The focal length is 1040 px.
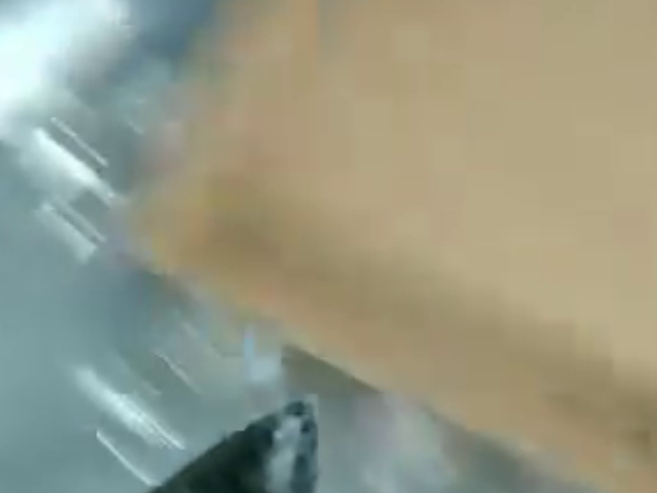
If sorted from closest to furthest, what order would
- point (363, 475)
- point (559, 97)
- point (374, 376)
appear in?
point (374, 376), point (559, 97), point (363, 475)

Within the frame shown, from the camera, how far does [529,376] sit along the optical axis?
0.766 ft

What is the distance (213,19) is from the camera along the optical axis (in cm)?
23.2

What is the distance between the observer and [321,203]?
23.4 centimetres

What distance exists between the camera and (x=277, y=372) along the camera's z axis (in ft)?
0.795

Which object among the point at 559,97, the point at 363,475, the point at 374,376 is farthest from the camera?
the point at 363,475

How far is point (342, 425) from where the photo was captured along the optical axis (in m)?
0.243

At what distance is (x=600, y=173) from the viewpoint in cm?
22.5

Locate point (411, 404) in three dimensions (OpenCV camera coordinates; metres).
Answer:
(0.019, 0.037, 0.240)

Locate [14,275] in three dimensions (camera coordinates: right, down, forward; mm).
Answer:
(-72, 7, 247)

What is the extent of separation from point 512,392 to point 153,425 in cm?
8.5

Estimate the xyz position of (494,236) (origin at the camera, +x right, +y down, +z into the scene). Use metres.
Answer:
(0.037, -0.002, 0.230)

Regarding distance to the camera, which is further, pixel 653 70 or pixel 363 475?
pixel 363 475

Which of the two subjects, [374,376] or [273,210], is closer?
[374,376]

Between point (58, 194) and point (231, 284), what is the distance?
5.5cm

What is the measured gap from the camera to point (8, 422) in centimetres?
25.2

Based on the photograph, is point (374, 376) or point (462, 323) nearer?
point (374, 376)

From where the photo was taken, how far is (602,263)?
0.748ft

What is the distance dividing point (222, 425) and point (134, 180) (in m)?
0.060

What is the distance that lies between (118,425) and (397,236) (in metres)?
0.080

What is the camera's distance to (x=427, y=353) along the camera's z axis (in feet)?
0.736

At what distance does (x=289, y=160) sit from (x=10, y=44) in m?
0.067

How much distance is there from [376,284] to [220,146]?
4.8 centimetres
